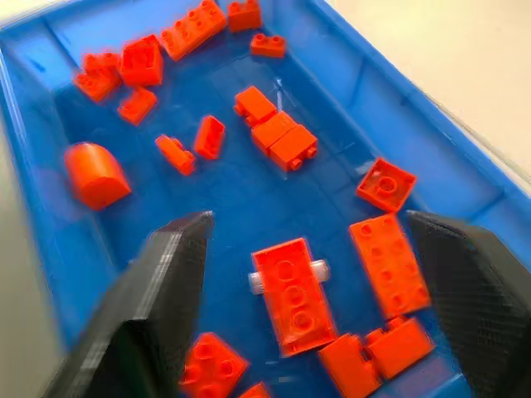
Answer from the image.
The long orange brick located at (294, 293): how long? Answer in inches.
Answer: I'd guess 2in.
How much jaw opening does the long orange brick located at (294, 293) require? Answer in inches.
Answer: About 1in across.
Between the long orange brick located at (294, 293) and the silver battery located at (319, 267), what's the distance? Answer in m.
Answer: It's about 0.02m.
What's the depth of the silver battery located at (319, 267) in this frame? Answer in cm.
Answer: It's about 18cm away.
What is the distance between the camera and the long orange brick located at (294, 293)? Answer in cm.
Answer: About 17cm.
